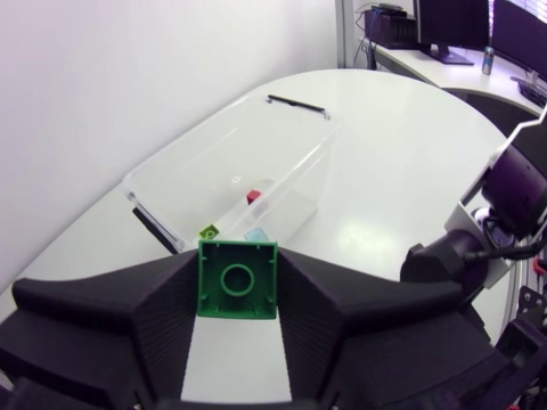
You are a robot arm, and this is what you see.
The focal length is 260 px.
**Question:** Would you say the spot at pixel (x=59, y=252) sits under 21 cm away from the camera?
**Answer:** no

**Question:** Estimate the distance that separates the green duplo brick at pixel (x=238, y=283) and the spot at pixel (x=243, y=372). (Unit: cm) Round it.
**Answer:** 28 cm

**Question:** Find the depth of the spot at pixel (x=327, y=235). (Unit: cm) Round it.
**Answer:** 43 cm

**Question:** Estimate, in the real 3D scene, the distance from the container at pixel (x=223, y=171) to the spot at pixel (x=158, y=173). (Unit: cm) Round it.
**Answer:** 12 cm

